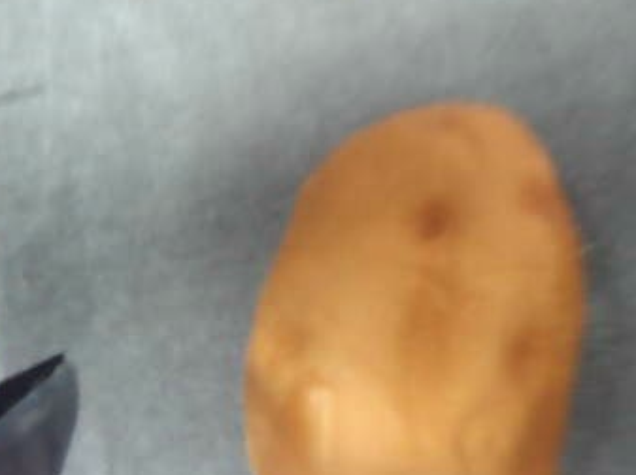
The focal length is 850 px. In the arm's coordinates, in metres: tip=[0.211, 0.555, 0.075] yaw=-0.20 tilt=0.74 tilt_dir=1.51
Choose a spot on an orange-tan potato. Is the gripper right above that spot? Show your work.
Orange-tan potato: pixel (418, 349)
Going straight down, the gripper lands at: (390, 385)
Error right in the picture ≈ 0.004 m
Error up in the picture ≈ 0.006 m
Picture right, in the arm's axes = (cos(yaw), sin(yaw)) = (cos(-0.20), sin(-0.20)) = (0.980, -0.199)
Picture up, in the arm's axes = (-sin(yaw), cos(yaw)) = (0.199, 0.980)
Move = error right × picture right + error up × picture up = 0.004 × (0.980, -0.199) + 0.006 × (0.199, 0.980) = (0.005, 0.005) m
Goal = tip + move = (0.211, 0.555) + (0.005, 0.005) = (0.216, 0.560) m
Distance to move = √(0.005² + 0.005²) = 0.007 m
Lined up (within 0.02 m)? 0.007 < 0.02, so yes
